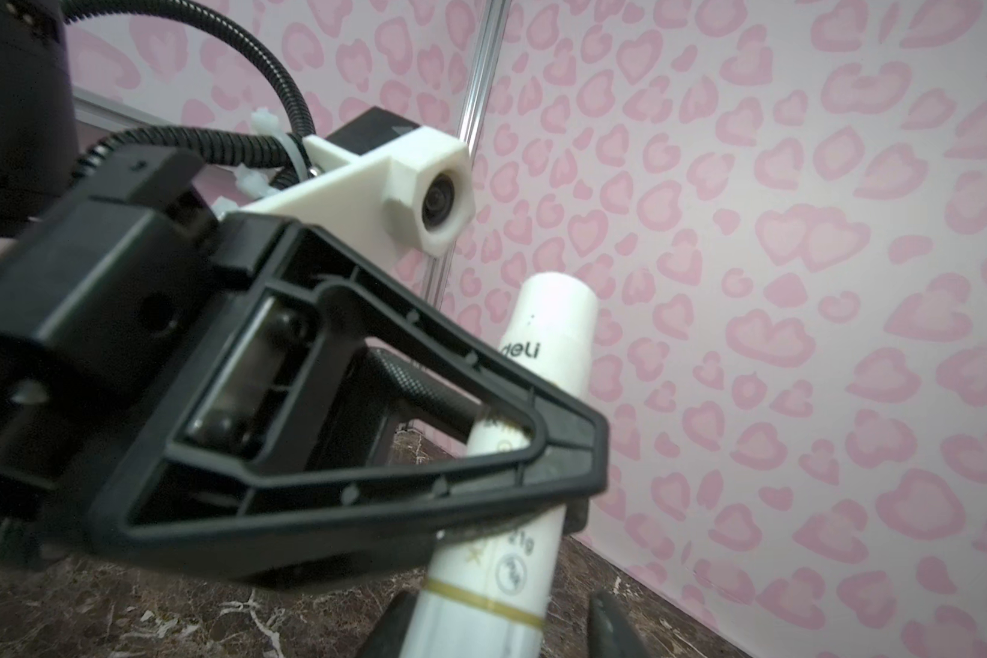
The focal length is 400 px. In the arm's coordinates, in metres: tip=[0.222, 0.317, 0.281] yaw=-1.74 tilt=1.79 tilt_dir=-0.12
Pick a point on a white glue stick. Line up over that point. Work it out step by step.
White glue stick: pixel (490, 573)
Where the gripper would land: (497, 585)
Error right in the image: about -0.005 m
Error up in the image: about -0.017 m, ignoring height (the point only appears above the landing spot because of the viewpoint)
Image right, in the arm's axes = (cos(yaw), sin(yaw)) = (cos(-1.74), sin(-1.74)) = (-0.168, -0.986)
Image up, in the arm's axes = (-sin(yaw), cos(yaw)) = (0.986, -0.168)
Move = error right * image right + error up * image up = -0.005 * (-0.168, -0.986) + (-0.017) * (0.986, -0.168) = (-0.016, 0.008) m
Target = tip + move = (0.222, 0.317) + (-0.016, 0.008) = (0.206, 0.325) m
Distance to move = sqrt((-0.016)^2 + 0.008^2) = 0.018 m
Lined up before the move (within 0.02 m)? 0.018 < 0.02, so yes
